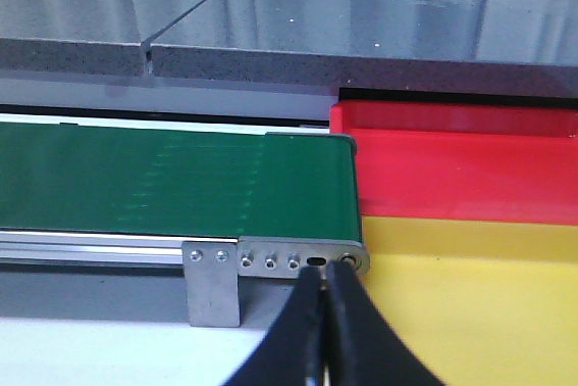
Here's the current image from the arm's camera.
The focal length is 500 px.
Is the left half of the image free of the part of the red tray near (431,161)? Answer: yes
Which way should I slide the crop box to centre the yellow tray near (528,316), left or right? Answer: right
For someone facing the lens head-on, which arm, right or left, could reach the yellow tray near (528,316) without crossing their body? Answer: left
